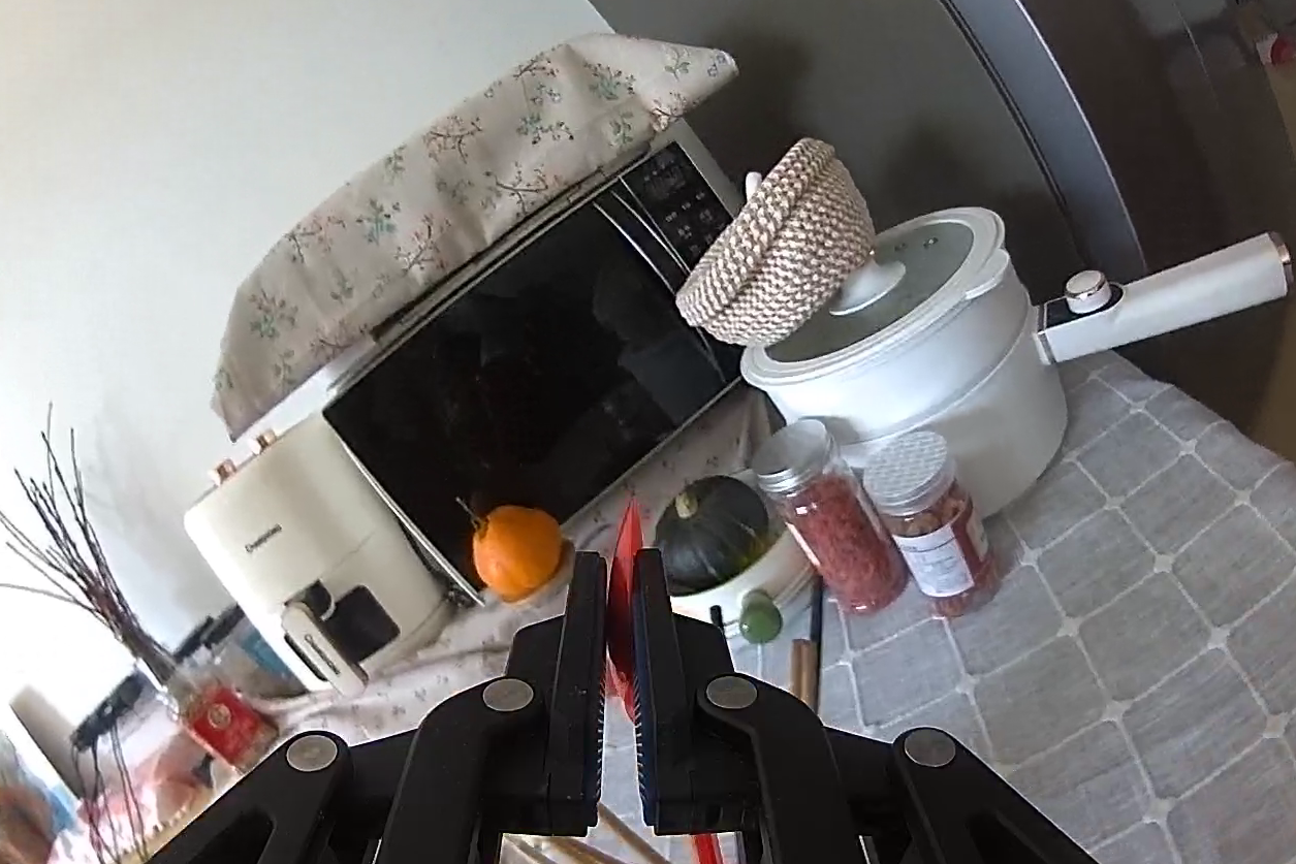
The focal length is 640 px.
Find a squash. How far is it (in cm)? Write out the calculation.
Pixel: (515, 540)
Edges: (517, 506), (517, 599)
Apparent size = 599 - 506 = 93 px
Real size ≈ 7.8 cm
Depth = focal length * real size / apparent size = 640 * 7.8 / 93 = 53.7 cm
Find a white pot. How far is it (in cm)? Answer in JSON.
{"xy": [935, 336], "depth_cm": 35.4}
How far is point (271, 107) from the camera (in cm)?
77.5
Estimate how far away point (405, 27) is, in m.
0.808
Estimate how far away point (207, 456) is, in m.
0.804
